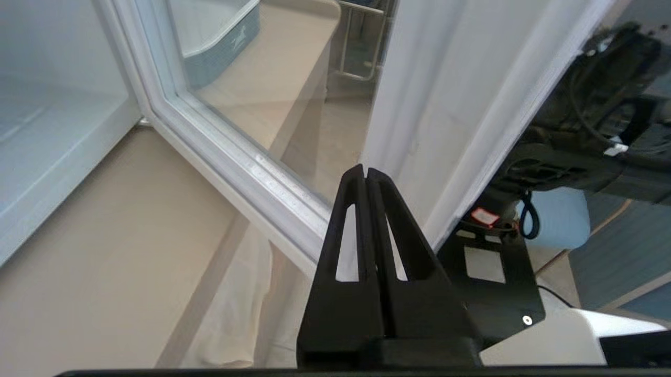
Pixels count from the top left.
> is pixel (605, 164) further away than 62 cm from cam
No
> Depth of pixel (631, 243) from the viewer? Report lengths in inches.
48.1 in
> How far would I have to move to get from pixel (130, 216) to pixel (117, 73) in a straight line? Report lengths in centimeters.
16.0 cm
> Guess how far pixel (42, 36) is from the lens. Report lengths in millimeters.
348 mm
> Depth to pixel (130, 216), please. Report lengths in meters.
0.359 m
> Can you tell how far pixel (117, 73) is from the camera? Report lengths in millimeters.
373 mm
